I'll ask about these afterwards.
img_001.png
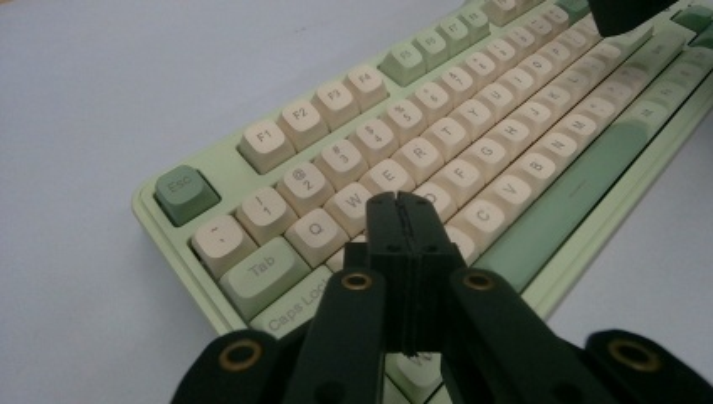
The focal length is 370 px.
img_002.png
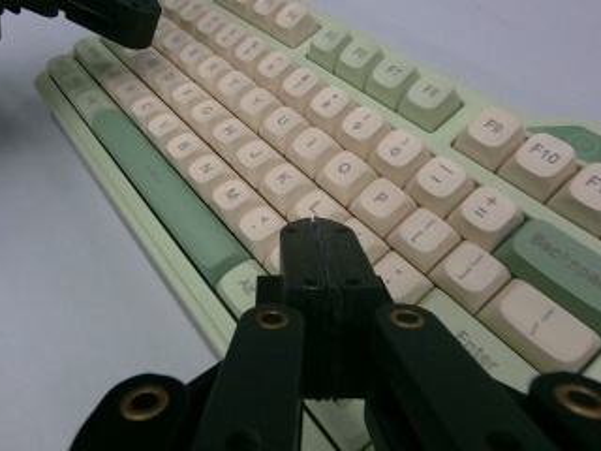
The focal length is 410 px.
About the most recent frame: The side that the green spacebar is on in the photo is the left.
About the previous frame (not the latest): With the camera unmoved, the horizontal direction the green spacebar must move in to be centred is left.
